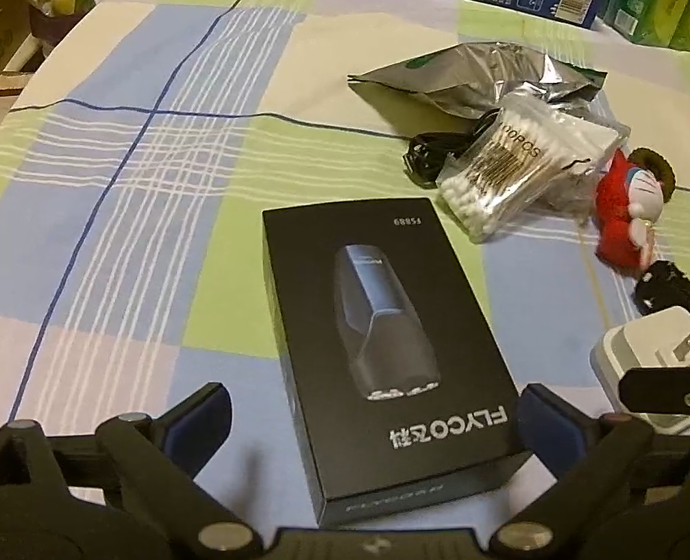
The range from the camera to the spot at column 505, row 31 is 449 millimetres.
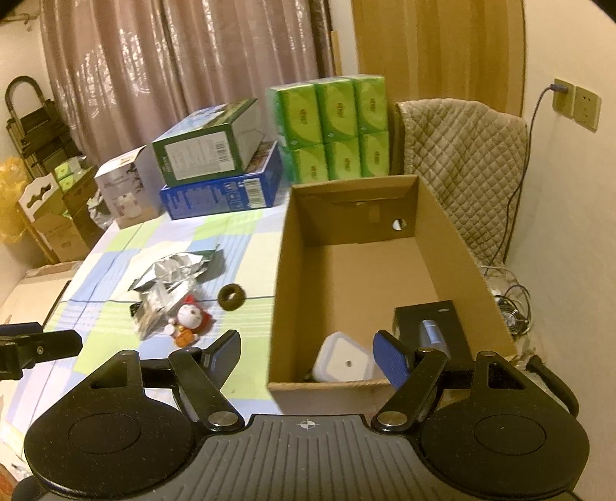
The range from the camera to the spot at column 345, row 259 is 492 millimetres.
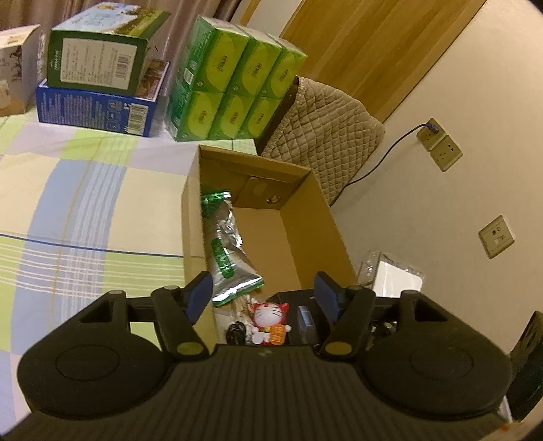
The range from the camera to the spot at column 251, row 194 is 465 millimetres.
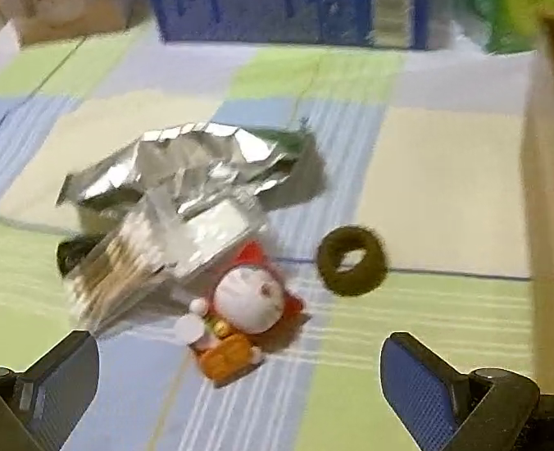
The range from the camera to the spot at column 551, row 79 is 303 millimetres.
